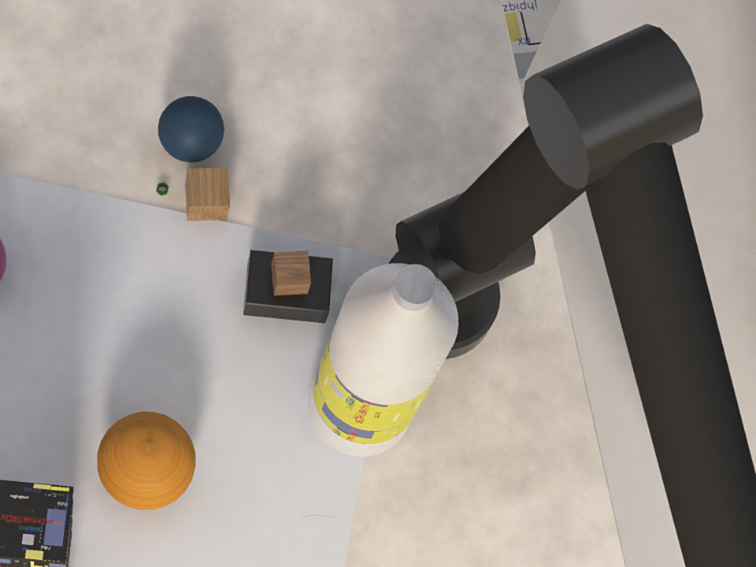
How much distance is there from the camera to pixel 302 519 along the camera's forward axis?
184.6 cm

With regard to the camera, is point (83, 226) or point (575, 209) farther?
point (575, 209)

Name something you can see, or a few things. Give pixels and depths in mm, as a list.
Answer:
- block [289,304]: 1873 mm
- bottle [382,357]: 1644 mm

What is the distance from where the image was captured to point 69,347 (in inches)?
73.52

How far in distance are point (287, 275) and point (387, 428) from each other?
159mm

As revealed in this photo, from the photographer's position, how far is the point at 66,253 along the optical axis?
6.214 ft

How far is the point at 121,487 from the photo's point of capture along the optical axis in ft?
5.826

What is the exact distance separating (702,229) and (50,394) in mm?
564

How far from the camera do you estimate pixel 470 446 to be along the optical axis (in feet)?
6.195

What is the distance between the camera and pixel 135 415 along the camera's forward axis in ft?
5.894

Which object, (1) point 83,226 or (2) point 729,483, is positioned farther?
(1) point 83,226

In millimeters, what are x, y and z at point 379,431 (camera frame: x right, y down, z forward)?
(1, 118, 1797)

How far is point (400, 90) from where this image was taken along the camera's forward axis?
198.8cm

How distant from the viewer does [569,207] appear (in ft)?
7.504

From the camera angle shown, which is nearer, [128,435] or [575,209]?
[128,435]

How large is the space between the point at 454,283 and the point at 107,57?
0.414m

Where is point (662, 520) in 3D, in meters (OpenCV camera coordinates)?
(0.268, 0.223, 2.114)

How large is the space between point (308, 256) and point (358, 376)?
201 mm
